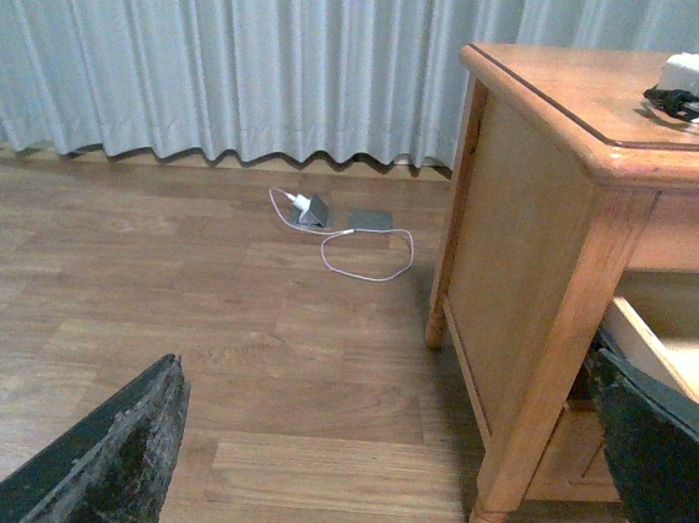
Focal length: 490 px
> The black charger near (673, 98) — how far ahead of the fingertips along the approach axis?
Looks like 10.4 inches.
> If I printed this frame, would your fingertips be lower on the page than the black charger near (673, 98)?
Yes.
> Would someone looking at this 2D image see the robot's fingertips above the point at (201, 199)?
No.
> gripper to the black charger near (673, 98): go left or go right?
Confirmed: right.
